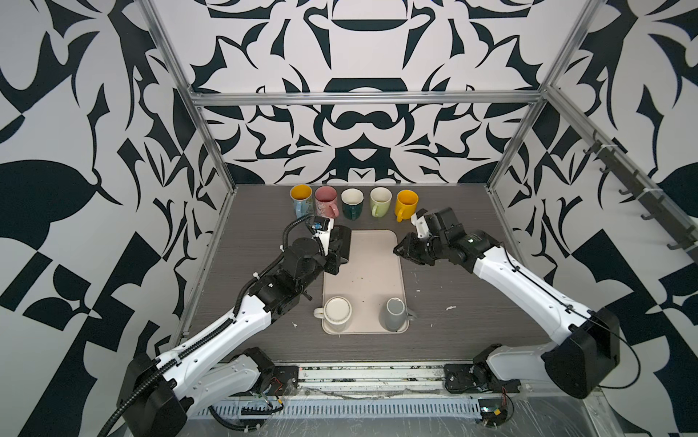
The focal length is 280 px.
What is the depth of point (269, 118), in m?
1.026
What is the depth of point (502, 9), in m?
0.768
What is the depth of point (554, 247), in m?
0.902
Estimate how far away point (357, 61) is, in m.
0.881
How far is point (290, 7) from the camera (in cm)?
76.6
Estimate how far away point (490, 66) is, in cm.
88.7
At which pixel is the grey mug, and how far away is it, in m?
(397, 313), 0.776 m
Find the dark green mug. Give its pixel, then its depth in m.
(352, 199), 1.089 m
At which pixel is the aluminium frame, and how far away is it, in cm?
(200, 99), 95.3 cm
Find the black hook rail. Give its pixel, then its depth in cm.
(659, 208), 55.8 cm
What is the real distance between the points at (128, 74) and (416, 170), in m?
1.016
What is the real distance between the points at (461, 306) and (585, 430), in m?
0.394
